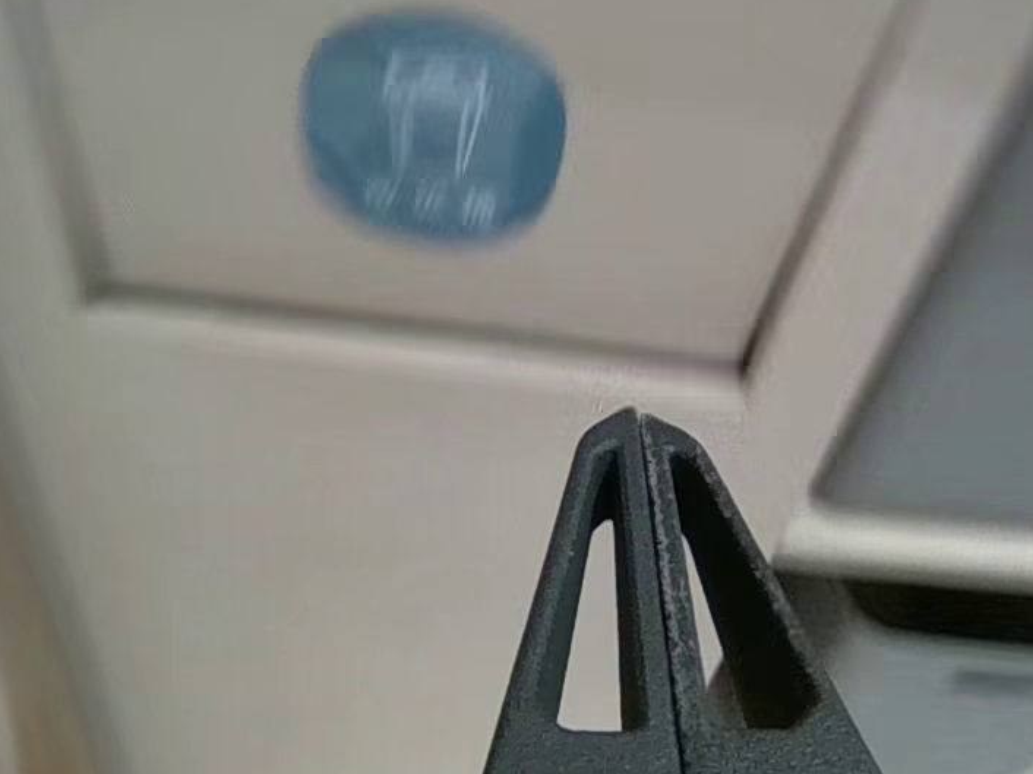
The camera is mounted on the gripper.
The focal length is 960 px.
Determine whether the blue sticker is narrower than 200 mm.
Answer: Yes.
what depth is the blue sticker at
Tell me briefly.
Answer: That's 367 mm.
